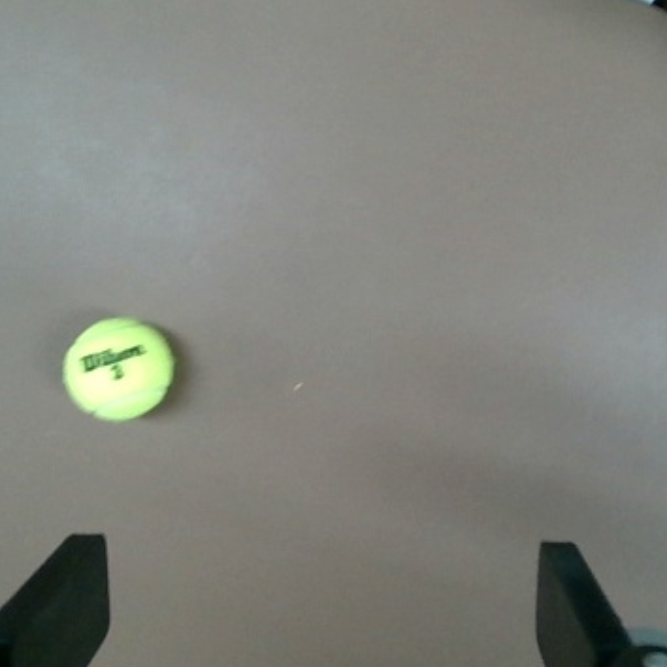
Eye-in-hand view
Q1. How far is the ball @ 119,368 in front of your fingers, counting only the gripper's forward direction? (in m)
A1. 0.310 m

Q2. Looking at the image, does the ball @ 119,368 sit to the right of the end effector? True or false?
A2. false

